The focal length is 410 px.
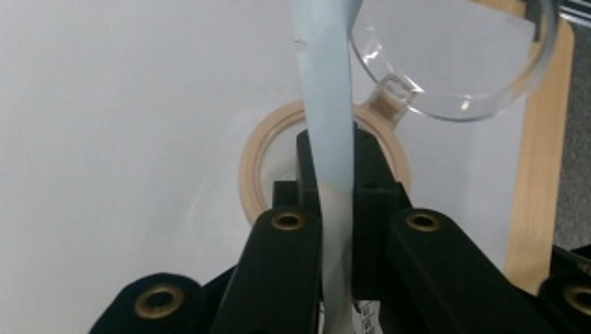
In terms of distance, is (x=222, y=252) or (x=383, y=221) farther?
(x=222, y=252)

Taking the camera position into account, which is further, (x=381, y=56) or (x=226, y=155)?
(x=226, y=155)

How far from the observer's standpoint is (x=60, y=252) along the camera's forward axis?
25.6 cm

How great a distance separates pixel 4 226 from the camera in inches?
10.19

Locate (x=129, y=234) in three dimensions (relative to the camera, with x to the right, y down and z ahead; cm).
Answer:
(-10.7, 4.3, 26.3)

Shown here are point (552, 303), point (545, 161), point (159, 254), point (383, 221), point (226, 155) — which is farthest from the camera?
point (545, 161)

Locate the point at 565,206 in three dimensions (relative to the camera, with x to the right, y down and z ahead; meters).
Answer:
(0.690, 0.100, 1.006)

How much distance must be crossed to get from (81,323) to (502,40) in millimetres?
370

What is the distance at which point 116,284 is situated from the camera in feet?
0.83

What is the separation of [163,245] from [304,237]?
0.21m

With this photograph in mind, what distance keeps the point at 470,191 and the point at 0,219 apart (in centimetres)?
31.6

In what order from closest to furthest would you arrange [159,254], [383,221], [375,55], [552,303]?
[552,303], [383,221], [375,55], [159,254]

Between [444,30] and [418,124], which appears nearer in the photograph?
[418,124]

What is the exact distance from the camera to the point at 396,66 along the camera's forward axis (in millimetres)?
187

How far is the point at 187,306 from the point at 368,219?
42 millimetres

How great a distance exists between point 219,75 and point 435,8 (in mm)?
187

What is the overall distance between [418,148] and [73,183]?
24.0 cm

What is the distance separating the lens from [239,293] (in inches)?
2.36

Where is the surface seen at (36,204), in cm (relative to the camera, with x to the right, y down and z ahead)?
(-16.7, 2.4, 26.4)

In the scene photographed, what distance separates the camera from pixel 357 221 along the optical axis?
0.284ft

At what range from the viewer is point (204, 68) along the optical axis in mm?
302

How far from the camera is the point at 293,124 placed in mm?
197

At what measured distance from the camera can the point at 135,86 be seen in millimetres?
294
